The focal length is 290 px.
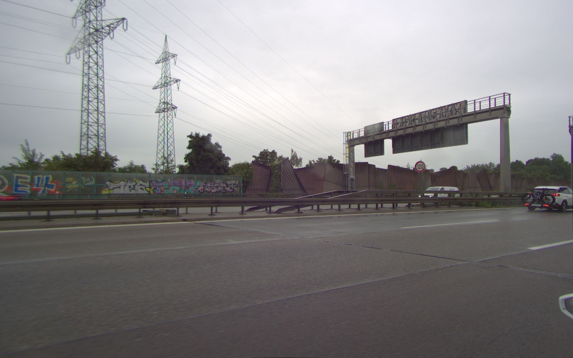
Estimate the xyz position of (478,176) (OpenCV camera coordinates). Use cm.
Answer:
(3763, -81, 5819)

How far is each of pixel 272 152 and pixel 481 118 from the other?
2631 centimetres

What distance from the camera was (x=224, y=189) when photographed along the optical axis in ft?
108

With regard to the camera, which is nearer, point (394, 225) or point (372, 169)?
point (394, 225)

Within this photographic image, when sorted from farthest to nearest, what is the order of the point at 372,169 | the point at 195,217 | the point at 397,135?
the point at 372,169
the point at 397,135
the point at 195,217

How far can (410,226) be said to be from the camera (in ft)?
32.0

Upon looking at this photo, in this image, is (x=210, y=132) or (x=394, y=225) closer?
(x=394, y=225)

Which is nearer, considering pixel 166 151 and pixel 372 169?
pixel 166 151

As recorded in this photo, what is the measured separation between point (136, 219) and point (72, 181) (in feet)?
70.1

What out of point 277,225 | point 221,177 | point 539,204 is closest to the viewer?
point 277,225

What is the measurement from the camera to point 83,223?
29.8 ft

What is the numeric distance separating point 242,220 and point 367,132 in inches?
1215

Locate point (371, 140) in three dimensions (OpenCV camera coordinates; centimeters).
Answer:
(1090, -511, 3891)

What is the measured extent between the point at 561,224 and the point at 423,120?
21.9m

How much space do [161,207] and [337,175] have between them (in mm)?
32524

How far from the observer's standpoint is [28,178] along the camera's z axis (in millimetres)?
24711

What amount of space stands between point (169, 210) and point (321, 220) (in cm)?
607

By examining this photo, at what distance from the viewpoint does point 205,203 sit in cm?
1170

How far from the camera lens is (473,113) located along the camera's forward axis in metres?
26.6

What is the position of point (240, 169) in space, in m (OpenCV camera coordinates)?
(-5.64, -1.28, 34.86)

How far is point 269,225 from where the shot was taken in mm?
9446

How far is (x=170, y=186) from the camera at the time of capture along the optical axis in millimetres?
30030

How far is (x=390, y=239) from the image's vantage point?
7.60 metres
